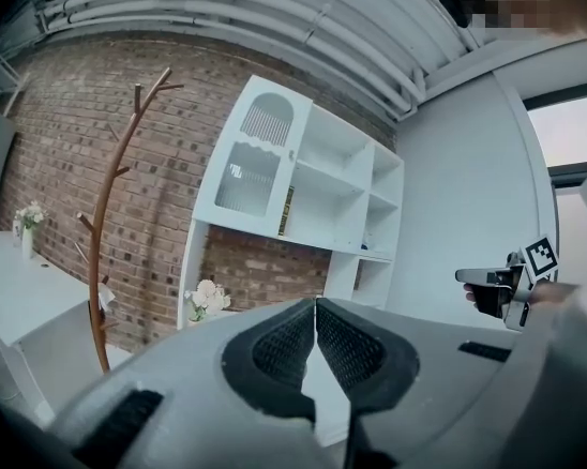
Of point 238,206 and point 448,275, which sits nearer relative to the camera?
point 238,206

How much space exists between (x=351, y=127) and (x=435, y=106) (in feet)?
3.65

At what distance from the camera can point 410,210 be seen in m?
1.07

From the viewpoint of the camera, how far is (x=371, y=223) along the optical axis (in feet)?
3.34

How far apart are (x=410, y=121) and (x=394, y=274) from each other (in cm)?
146.7

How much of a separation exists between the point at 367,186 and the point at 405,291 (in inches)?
33.04

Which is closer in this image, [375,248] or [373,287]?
[375,248]

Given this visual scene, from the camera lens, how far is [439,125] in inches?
32.95

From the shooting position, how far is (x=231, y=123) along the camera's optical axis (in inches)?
19.94

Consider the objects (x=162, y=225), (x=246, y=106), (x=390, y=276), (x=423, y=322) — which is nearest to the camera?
(x=423, y=322)

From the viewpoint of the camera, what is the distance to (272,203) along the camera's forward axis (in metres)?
0.57

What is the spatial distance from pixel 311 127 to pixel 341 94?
2.281 ft

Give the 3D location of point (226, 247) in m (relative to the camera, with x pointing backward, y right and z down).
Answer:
(-0.831, -0.350, 0.073)

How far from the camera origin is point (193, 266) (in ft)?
1.98

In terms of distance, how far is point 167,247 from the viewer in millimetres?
732

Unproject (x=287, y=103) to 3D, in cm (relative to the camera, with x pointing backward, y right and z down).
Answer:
(-57.1, -3.9, -56.2)

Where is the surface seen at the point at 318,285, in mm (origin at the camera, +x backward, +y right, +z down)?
(-1022, 158, 332)

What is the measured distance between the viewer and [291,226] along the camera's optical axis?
2.834 feet

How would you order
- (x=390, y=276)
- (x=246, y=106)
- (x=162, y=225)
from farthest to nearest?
(x=390, y=276) > (x=162, y=225) > (x=246, y=106)

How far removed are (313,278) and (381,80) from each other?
1519 mm

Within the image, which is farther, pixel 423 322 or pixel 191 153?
pixel 191 153

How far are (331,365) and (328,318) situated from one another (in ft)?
0.11

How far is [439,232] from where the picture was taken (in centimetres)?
83.4
